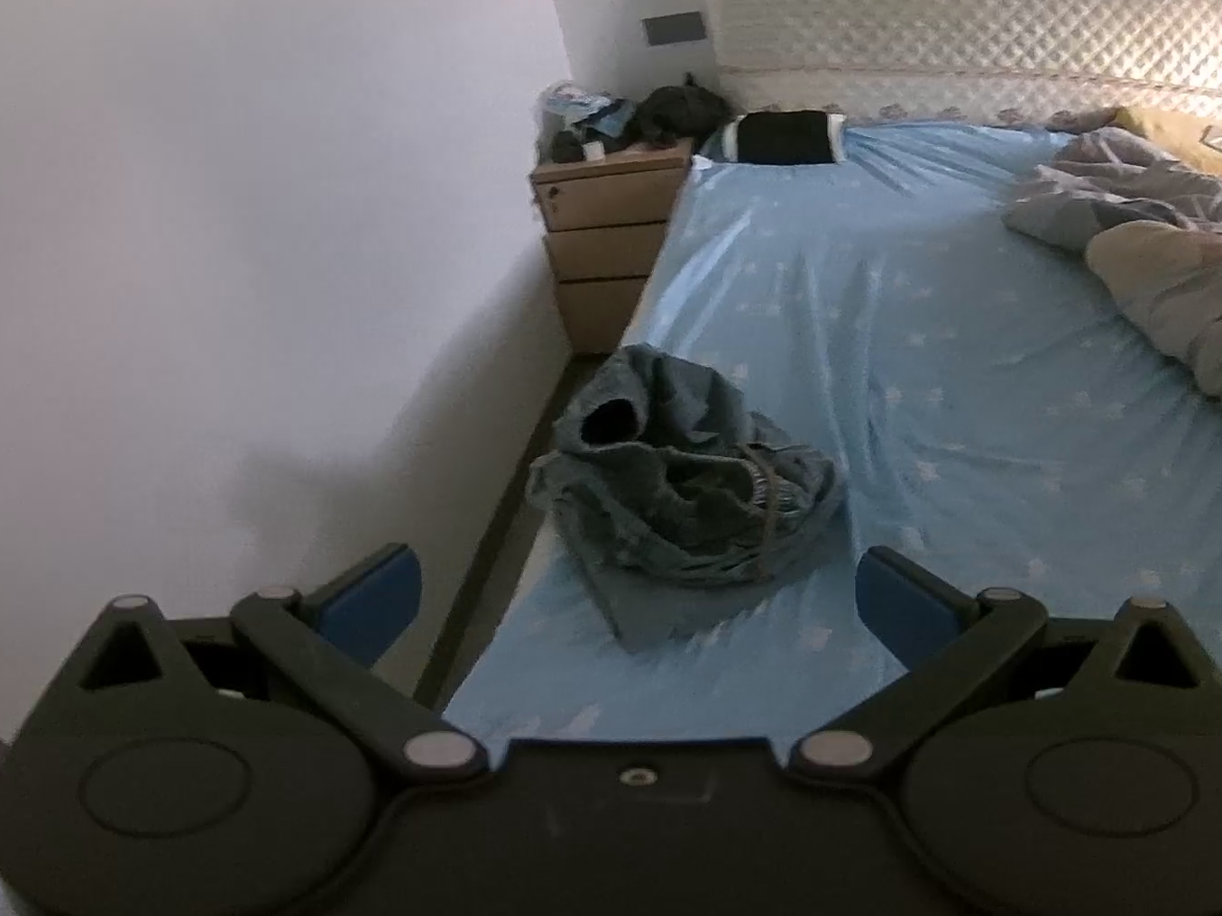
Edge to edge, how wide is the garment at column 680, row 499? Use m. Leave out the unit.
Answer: 0.26
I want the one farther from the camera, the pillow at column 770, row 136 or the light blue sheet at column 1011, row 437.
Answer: pillow
